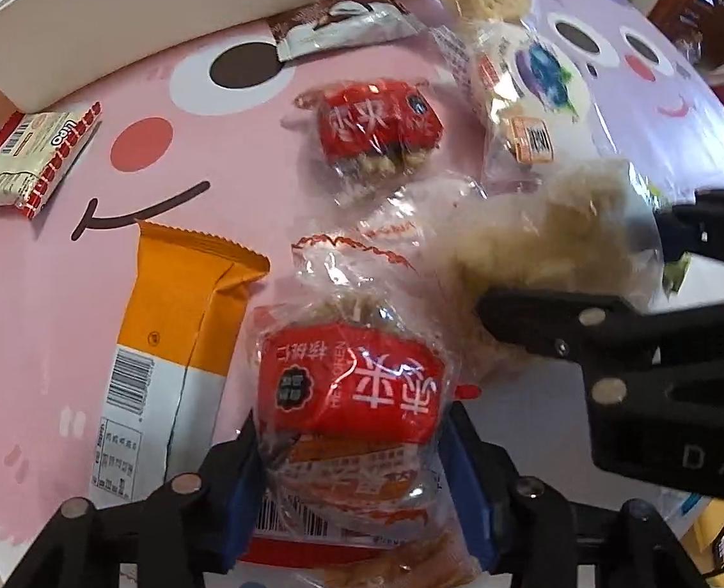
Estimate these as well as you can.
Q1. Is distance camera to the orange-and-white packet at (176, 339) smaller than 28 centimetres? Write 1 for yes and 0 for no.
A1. 1

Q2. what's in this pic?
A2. Black gripper jaws over a table with a cartoon-face print, with assorted wrapped snacks spread across it.

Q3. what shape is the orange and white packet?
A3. It's a long, flat rectangle.

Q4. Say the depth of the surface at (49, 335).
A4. Around 12.7 centimetres.

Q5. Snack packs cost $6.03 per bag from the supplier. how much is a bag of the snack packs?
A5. A bag costs $6.03.

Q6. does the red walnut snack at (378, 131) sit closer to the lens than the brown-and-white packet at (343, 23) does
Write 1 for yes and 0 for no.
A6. 1

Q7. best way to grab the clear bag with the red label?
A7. Gently, from both sides, without crushing it.

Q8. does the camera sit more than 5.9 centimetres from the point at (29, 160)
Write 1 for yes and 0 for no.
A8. 1

